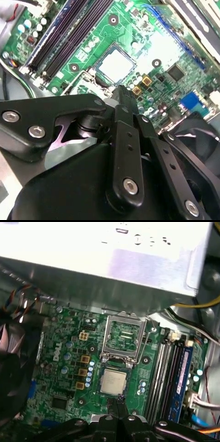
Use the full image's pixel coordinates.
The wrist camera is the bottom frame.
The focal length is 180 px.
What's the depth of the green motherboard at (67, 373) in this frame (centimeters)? 24.8 cm
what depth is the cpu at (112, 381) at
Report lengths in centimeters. 24.5 cm
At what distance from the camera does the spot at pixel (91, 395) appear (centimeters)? 24.8 cm
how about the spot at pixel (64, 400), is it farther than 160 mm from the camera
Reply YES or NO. YES
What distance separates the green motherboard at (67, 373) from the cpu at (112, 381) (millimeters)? 64 mm
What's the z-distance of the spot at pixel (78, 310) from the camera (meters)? 0.250 m
